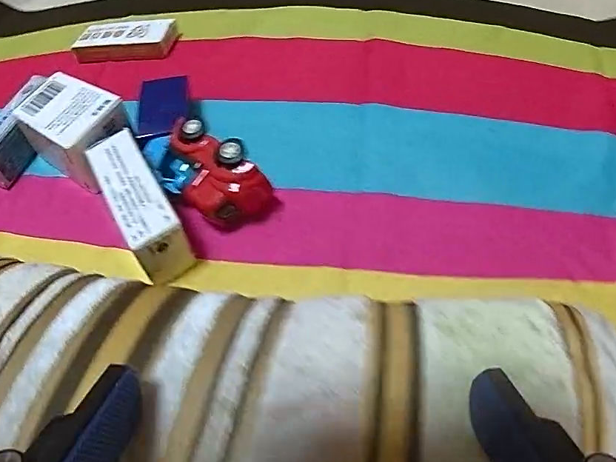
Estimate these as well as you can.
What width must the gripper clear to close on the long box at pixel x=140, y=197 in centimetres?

Around 2.4cm

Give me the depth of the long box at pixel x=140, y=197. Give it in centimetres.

Around 18.5cm

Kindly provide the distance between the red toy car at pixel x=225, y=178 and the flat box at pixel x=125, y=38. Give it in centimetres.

Around 17.4cm

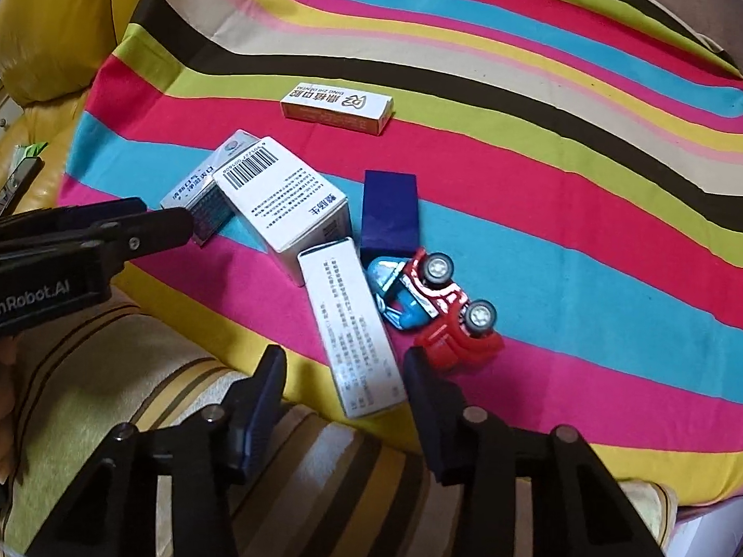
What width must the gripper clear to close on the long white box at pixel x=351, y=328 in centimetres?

Around 2.4cm

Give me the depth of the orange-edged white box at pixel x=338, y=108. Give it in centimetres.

Around 20.1cm

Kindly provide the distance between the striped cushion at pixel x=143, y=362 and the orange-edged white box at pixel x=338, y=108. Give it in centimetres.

Around 19.2cm

